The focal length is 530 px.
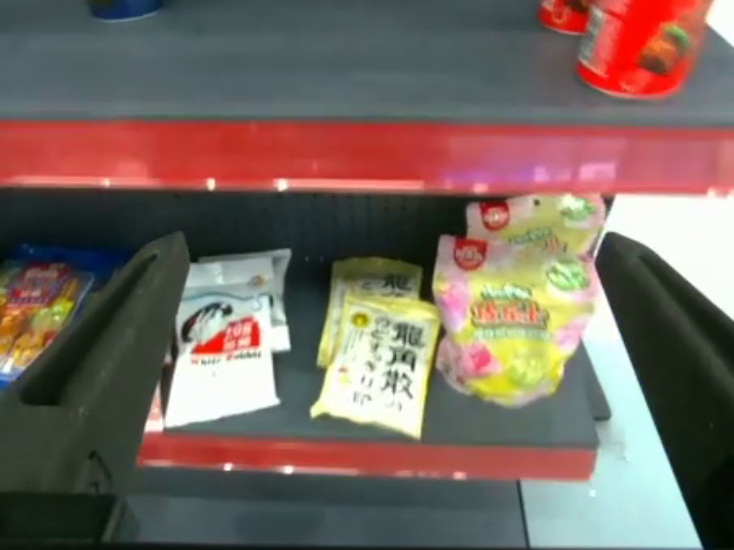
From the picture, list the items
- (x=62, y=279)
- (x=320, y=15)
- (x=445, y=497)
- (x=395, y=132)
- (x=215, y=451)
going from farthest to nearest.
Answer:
(x=445, y=497), (x=62, y=279), (x=215, y=451), (x=320, y=15), (x=395, y=132)

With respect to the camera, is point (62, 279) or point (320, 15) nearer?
point (320, 15)

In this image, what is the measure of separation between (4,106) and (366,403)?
465 mm

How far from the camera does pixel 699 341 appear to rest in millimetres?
93

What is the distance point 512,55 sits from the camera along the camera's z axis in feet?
1.27

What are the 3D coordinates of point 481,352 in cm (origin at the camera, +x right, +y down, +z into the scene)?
(13.2, 9.0, 61.9)

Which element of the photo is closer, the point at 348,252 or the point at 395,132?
the point at 395,132

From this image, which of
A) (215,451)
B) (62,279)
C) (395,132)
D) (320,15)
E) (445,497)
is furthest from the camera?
(445,497)

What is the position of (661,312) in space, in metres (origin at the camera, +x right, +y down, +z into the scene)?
(0.056, 0.007, 0.102)

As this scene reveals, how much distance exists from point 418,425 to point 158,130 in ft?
1.47

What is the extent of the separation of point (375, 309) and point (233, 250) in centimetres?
25.5

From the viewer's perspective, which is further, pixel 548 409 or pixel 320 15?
pixel 548 409

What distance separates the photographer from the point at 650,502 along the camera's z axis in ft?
3.47

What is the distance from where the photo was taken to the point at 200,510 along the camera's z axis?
958 mm

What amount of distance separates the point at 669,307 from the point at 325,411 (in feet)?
1.87

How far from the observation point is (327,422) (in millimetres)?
638

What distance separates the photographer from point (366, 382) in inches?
25.76

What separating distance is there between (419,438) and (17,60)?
539 millimetres

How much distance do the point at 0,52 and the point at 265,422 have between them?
45.5 cm

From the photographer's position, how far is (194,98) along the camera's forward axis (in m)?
0.34

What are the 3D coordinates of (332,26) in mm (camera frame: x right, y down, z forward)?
(-29, -206, 439)

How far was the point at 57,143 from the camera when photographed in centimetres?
32.9

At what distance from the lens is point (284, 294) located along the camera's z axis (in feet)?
2.58
